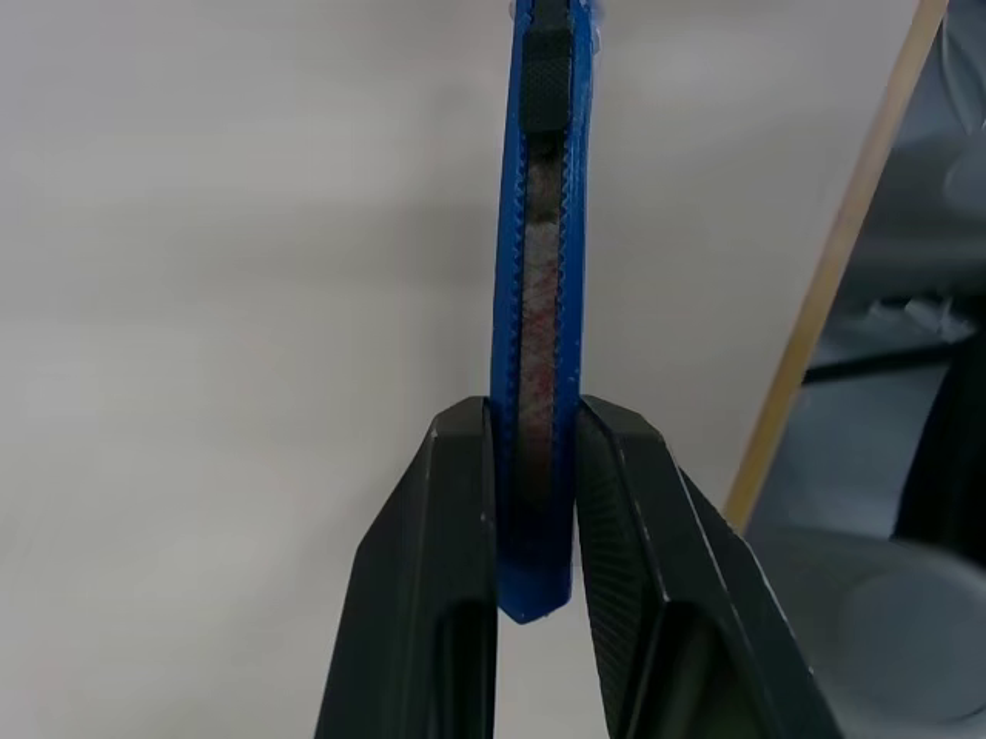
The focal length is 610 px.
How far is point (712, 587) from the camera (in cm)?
5.9
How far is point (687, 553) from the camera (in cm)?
6.2
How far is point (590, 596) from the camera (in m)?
0.08
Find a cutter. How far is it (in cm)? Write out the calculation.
Location: (538, 277)
Endpoints: (493, 308), (582, 313)
Size in the image = √((582 - 493)² + (313 - 308)²) = 89 px
Real size ≈ 1.3 cm
Distance = focal length × real size / size in the image = 610 × 1.3 / 89 = 8.9 cm
